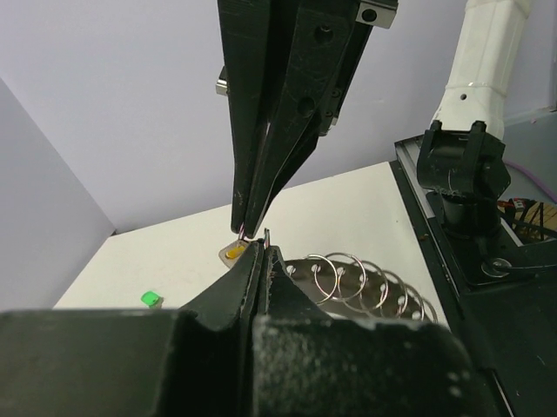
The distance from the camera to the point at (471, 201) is 15.9 inches.
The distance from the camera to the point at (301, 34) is 5.4 inches.
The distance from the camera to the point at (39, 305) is 26.4 inches.
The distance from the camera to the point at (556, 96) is 23.6 inches.
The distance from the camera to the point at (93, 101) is 28.3 inches.
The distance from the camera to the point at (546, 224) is 16.5 inches.
